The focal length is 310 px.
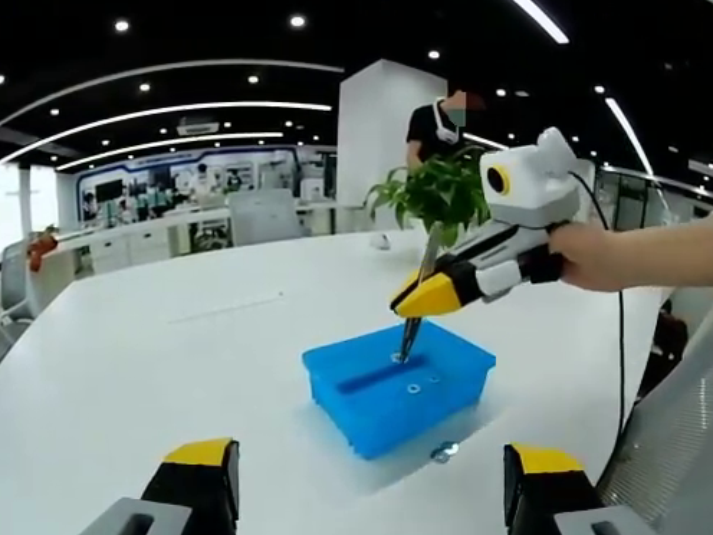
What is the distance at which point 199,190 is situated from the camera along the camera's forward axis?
14.665 ft

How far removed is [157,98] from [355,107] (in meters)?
3.00

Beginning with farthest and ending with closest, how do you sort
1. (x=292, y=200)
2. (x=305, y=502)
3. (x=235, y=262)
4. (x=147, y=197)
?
(x=147, y=197), (x=292, y=200), (x=235, y=262), (x=305, y=502)

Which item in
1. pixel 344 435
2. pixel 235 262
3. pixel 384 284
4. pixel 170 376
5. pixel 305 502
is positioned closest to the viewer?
pixel 305 502

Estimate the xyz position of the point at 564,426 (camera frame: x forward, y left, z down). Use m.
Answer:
(0.228, -0.215, 0.160)

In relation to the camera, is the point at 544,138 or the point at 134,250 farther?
the point at 134,250

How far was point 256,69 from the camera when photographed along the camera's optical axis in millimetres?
3263

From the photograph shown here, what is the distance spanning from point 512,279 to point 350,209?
9.747 ft

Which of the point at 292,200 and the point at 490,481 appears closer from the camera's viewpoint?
the point at 490,481

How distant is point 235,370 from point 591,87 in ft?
14.06

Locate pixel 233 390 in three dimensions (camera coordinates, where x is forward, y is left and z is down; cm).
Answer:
(30.4, 14.2, 13.5)

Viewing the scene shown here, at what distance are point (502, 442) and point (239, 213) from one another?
1.69 metres

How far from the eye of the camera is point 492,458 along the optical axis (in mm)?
208

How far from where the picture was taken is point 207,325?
458mm

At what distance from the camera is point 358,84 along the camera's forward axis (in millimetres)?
3060

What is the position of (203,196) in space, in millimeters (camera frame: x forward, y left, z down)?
(4499, 2533, -1224)

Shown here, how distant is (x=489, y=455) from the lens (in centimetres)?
21.2

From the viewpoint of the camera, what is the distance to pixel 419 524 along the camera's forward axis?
0.505 ft

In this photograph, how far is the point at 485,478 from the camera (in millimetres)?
188

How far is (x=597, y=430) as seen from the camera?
210 mm

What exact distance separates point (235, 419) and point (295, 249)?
2.544 ft

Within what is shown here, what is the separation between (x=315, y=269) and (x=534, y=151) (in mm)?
626

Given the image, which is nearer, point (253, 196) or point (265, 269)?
point (265, 269)
